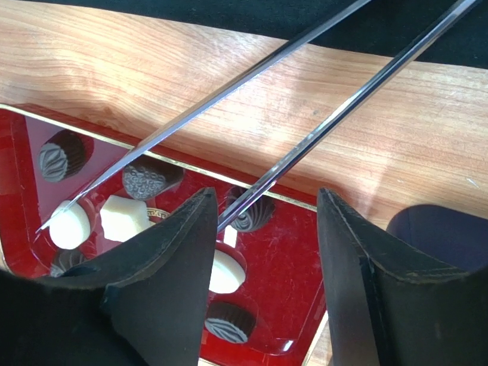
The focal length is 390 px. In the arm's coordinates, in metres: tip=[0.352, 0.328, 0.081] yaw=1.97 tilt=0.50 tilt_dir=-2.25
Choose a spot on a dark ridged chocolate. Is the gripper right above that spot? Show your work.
Dark ridged chocolate: at (153, 176)
Where the gripper would land: (295, 134)
Offset right in the image ~ -0.079 m
Offset up in the image ~ -0.027 m
Image right, in the arm's axes = (cos(yaw), sin(yaw)) = (cos(1.97), sin(1.97)) = (-0.389, 0.921)
Image up, in the arm's axes = (-sin(yaw), cos(yaw)) = (-0.921, -0.389)
Move = offset right * image right + offset up * image up = -0.079 * (-0.389, 0.921) + (-0.027) * (-0.921, -0.389) = (0.056, -0.062) m
New position = tip + move = (0.352, 0.328) + (0.056, -0.062) = (0.408, 0.266) m
Length of the move = sqrt(0.056**2 + (-0.062)**2) = 0.084 m
Lined up (within 0.02 m)? 0.084 >= 0.02, so no
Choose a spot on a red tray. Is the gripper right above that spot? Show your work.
Red tray: at (280, 293)
Where the gripper would land: (295, 134)
Offset right in the image ~ -0.009 m
Offset up in the image ~ -0.119 m
Image right, in the arm's axes = (cos(yaw), sin(yaw)) = (cos(1.97), sin(1.97)) = (-0.389, 0.921)
Image up, in the arm's axes = (-sin(yaw), cos(yaw)) = (-0.921, -0.389)
Move = offset right * image right + offset up * image up = -0.009 * (-0.389, 0.921) + (-0.119) * (-0.921, -0.389) = (0.113, 0.038) m
New position = tip + move = (0.352, 0.328) + (0.113, 0.038) = (0.465, 0.366) m
Length of the move = sqrt(0.113**2 + 0.038**2) = 0.119 m
Lined up (within 0.02 m)? 0.119 >= 0.02, so no
